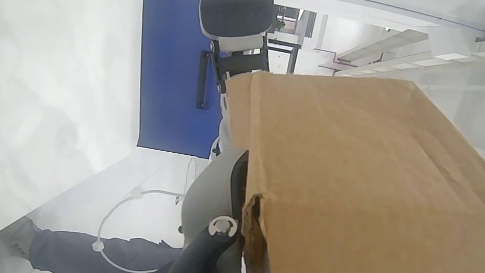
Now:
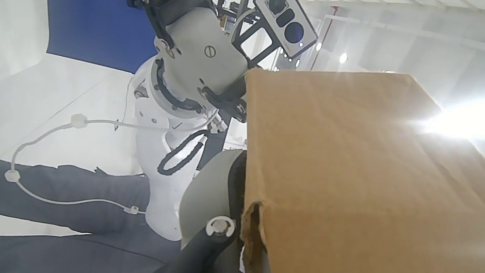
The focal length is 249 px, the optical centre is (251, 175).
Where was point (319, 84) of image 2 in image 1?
moved
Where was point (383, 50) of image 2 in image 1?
hidden
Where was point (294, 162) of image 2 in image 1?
moved
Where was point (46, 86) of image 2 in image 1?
[124, 170]
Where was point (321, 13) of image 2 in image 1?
hidden
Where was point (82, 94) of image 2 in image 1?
[151, 175]
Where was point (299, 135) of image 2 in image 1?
moved
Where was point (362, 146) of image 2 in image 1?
moved
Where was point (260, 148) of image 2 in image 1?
moved
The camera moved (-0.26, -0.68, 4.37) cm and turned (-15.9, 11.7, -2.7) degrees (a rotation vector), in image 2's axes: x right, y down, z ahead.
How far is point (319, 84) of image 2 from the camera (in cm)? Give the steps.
In image 1: it moved, so can't triangulate
Depth by eye: about 11.7 cm
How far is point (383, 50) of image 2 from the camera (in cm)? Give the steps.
In image 1: hidden, so can't triangulate
Depth by eye: about 553.3 cm
